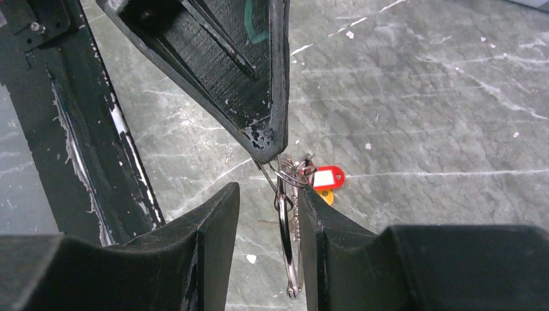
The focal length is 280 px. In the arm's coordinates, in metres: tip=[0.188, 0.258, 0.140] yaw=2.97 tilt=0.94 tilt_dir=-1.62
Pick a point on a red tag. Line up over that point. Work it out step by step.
Red tag: pixel (328, 175)
Going straight down, the gripper lands at: (295, 181)
Gap right in the image ≈ 0.032 m
Gap up in the image ≈ 0.005 m
Image right, in the arm's axes = (cos(yaw), sin(yaw)) = (cos(2.97), sin(2.97)) = (-0.985, 0.171)
Image up, in the arm's axes = (-sin(yaw), cos(yaw)) = (-0.171, -0.985)
Move = gap right × image right + gap up × image up = 0.032 × (-0.985, 0.171) + 0.005 × (-0.171, -0.985) = (-0.032, 0.001) m
Goal = tip + move = (0.188, 0.258) + (-0.032, 0.001) = (0.156, 0.259) m
Length of the move = √((-0.032)² + 0.001²) = 0.032 m
Already lined up (within 0.02 m)? 0.032 ≥ 0.02, so no
